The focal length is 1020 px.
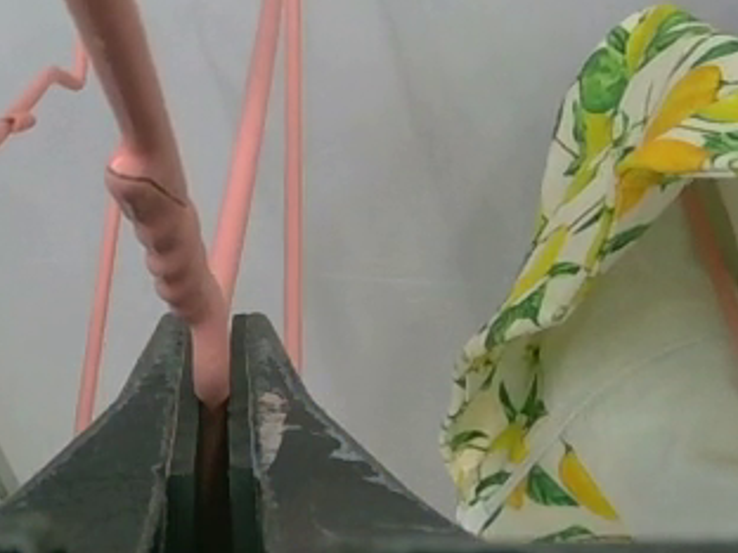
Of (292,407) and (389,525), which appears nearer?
(389,525)

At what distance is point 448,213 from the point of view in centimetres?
43.1

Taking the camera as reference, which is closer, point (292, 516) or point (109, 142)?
point (292, 516)

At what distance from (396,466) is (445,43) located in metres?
0.253

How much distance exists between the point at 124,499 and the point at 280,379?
0.114 feet

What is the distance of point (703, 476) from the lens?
0.258 meters

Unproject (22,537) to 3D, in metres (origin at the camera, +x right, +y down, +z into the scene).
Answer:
(-0.012, 0.009, 0.034)

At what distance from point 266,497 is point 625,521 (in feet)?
0.671

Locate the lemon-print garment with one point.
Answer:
(637, 121)

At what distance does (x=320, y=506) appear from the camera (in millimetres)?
81

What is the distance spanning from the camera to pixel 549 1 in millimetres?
361

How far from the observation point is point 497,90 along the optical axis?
0.389 meters

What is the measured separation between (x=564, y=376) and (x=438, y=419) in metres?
0.240

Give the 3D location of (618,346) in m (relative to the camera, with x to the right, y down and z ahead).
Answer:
(0.063, 0.017, 0.276)

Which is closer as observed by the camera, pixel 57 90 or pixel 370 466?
pixel 370 466

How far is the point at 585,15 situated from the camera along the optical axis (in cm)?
36.2

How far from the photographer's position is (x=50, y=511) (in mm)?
77

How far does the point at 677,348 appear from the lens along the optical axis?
26.5cm
